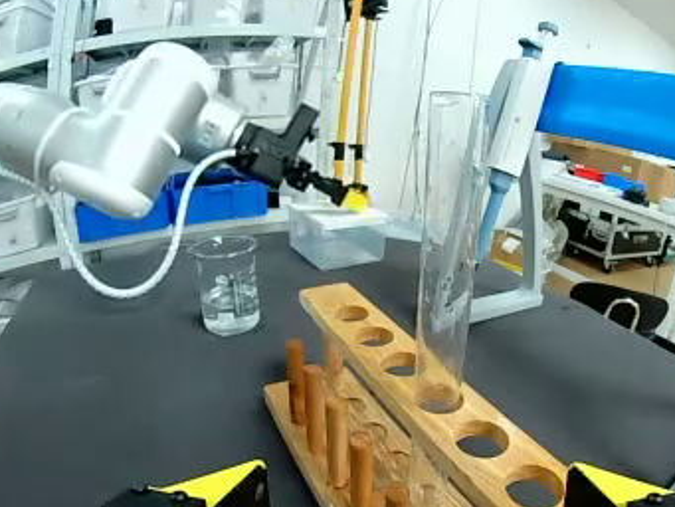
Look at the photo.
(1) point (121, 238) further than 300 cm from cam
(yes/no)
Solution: no
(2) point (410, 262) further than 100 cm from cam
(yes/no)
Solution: no
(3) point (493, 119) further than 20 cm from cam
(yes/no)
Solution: yes
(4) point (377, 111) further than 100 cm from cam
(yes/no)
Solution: yes
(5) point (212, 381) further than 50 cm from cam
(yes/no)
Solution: no
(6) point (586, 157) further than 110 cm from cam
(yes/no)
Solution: yes
